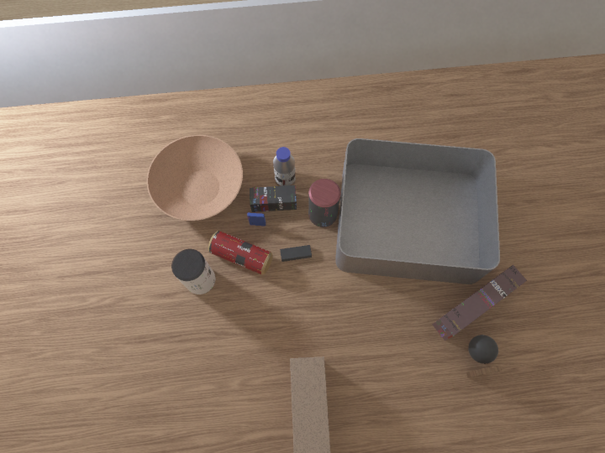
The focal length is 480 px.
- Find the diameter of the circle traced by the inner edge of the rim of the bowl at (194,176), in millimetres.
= 209
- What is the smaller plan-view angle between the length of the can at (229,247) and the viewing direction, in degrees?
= 66
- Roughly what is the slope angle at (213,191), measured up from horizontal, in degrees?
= 1
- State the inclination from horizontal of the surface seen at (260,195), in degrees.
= 0
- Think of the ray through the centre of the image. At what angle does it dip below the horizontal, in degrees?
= 69
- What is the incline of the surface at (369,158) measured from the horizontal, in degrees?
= 90
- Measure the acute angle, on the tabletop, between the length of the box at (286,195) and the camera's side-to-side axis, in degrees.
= 4
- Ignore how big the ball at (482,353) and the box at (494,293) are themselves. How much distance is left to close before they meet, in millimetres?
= 27
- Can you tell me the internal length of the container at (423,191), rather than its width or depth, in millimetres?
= 313
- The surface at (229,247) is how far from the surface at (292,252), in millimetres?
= 138
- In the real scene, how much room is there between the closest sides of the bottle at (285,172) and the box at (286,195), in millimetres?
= 12
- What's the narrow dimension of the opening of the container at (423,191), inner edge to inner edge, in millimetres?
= 267
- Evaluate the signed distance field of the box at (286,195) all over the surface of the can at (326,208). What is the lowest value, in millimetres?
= 28
